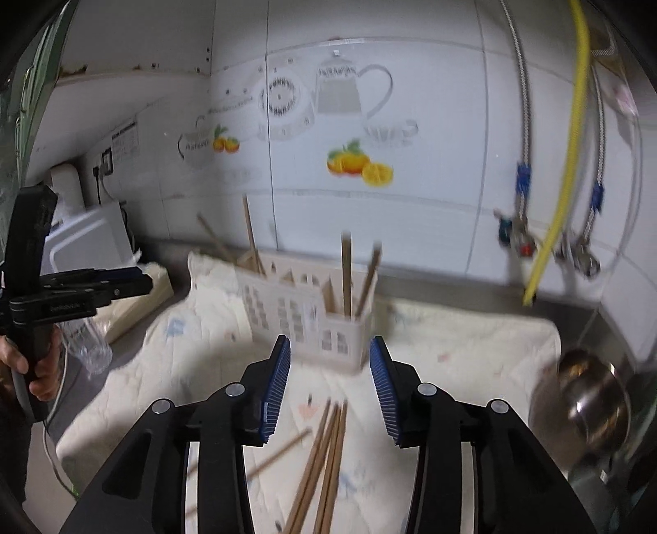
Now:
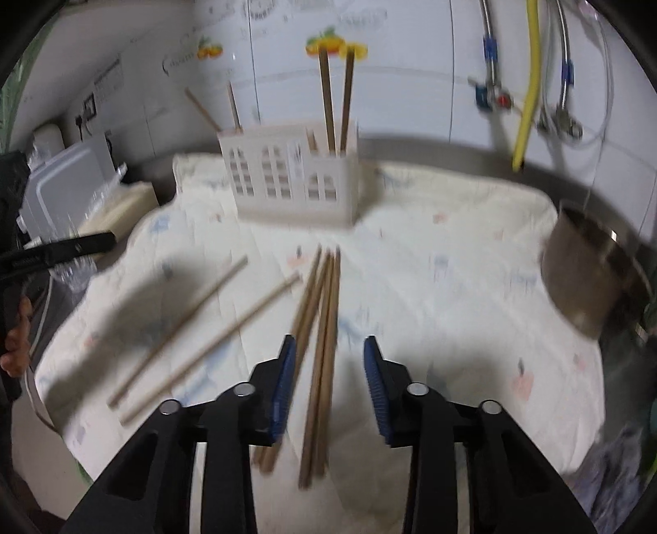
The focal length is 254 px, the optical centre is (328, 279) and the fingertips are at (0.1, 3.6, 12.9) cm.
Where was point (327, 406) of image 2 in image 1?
out of view
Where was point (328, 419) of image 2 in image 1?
out of view
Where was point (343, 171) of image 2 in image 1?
[356, 333]
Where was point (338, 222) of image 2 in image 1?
[347, 369]
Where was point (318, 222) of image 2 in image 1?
[329, 366]
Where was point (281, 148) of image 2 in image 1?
[297, 303]
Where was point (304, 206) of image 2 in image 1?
[317, 351]
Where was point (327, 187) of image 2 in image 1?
[340, 343]
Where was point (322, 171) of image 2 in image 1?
[336, 329]
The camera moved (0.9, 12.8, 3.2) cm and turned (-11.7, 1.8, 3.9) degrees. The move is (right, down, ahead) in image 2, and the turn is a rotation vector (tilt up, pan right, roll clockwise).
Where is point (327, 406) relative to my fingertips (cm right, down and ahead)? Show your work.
In image 1: out of view, so can't triangulate
Estimated depth ≈ 16.5 cm
Right of the camera ≈ -0.1 cm
Down from the camera ≈ 9.1 cm
Offset = (right, down, depth) − fingertips = (-0.1, 9.1, 16.5) − (0.1, 3.6, 12.9) = (-0.2, 5.5, 3.6) cm
Between the fingers? no
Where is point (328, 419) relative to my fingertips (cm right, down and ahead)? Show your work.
In image 1: out of view, so can't triangulate
Estimated depth ≈ 15.9 cm
Right of the camera ≈ 0.0 cm
Down from the camera ≈ 9.9 cm
Offset = (right, down, depth) − fingertips = (0.0, 9.9, 15.9) − (0.1, 3.6, 12.9) = (-0.1, 6.3, 3.0) cm
Between the fingers? no
